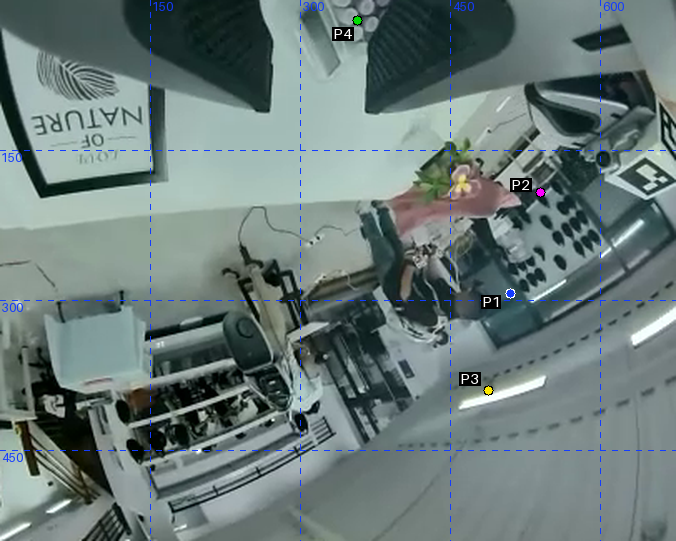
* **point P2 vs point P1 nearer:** point P2
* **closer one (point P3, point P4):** point P4
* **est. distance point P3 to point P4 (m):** 4.9
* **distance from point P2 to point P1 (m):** 1.8
